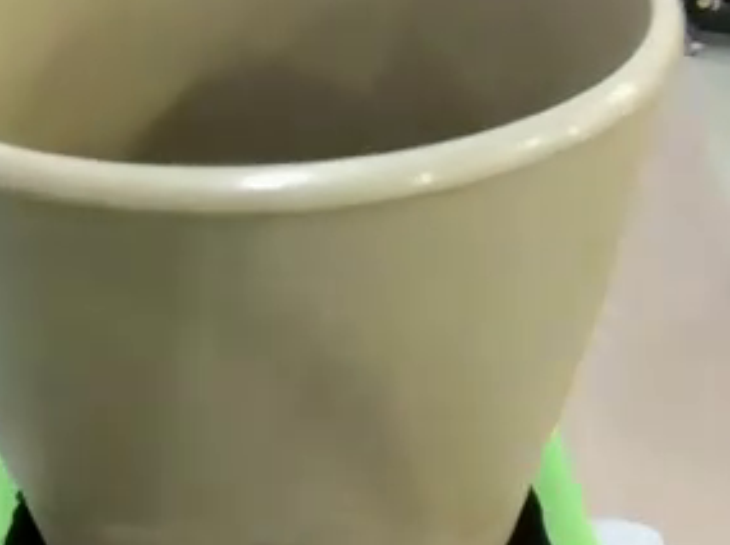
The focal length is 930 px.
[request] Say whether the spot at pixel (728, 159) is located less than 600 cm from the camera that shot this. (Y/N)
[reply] Y
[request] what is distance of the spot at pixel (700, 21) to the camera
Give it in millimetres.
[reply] I'd say 2892 mm.
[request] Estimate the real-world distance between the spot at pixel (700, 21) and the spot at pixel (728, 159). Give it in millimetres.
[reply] Roughly 745 mm in a straight line.
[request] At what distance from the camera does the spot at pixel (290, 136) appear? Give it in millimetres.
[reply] It's roughly 127 mm from the lens.
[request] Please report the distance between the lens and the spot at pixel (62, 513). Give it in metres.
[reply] 0.088 m.
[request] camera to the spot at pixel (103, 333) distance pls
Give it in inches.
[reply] The camera is 2.5 in from the spot at pixel (103, 333).
